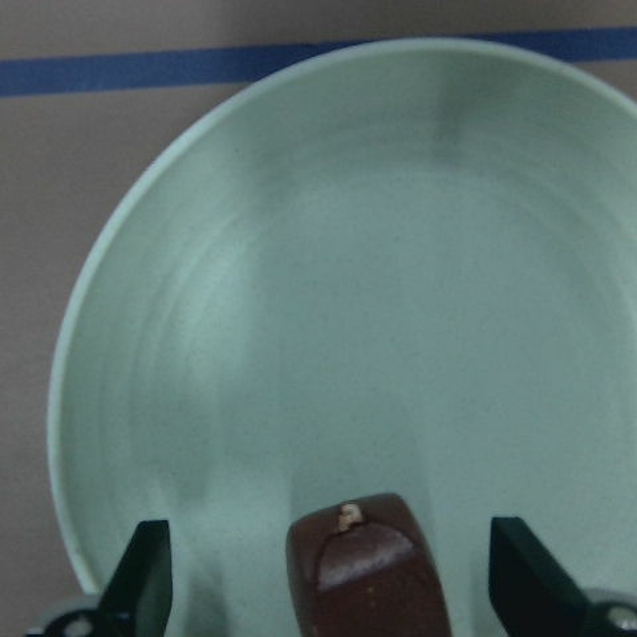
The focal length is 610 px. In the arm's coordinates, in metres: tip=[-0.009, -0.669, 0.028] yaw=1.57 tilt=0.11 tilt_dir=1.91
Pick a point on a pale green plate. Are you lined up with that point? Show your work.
Pale green plate: pixel (406, 272)
Spot straight below the gripper: (327, 540)
Gap right in the image ≈ 0.029 m
Gap up in the image ≈ 0.070 m
Image right, in the arm's axes = (cos(yaw), sin(yaw)) = (cos(1.57), sin(1.57)) = (0.001, 1.000)
Image up, in the arm's axes = (-sin(yaw), cos(yaw)) = (-1.000, 0.001)
Move = gap right × image right + gap up × image up = 0.029 × (0.001, 1.000) + 0.070 × (-1.000, 0.001) = (-0.070, 0.029) m
Goal = tip + move = (-0.009, -0.669) + (-0.070, 0.029) = (-0.079, -0.640) m
Distance to move = √((-0.070)² + 0.029²) = 0.076 m
Lined up (within 0.02 m)? 0.076 ≥ 0.02, so no
